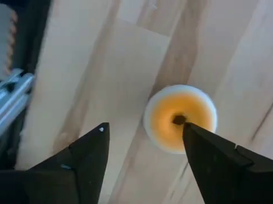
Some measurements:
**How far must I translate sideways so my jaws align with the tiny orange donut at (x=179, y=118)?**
About 2.4 centimetres to the right.

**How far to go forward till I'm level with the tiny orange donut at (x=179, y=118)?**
Looks like 2.7 centimetres.

